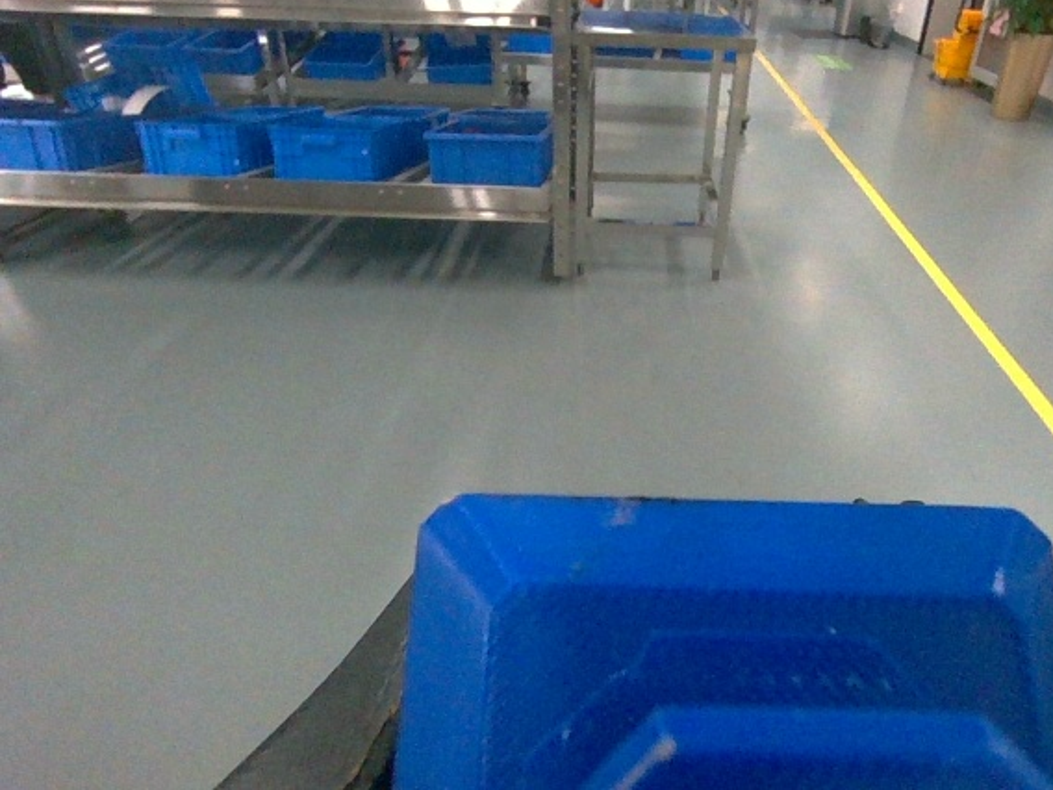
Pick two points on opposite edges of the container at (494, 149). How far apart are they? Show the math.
Physical size ≈ 36.5 cm
Edges: (429, 149), (551, 149)
Size in pixels = 551 - 429 = 122 px
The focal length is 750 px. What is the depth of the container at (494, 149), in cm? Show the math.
Depth = focal length * physical size / size in pixels = 750 * 36.5 / 122 = 224.4 cm
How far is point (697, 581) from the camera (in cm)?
6.5
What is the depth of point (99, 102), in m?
2.665
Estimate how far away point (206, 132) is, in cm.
229.0
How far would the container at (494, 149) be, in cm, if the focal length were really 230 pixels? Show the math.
Depth = focal length * physical size / size in pixels = 230 * 36.5 / 122 = 68.8 cm
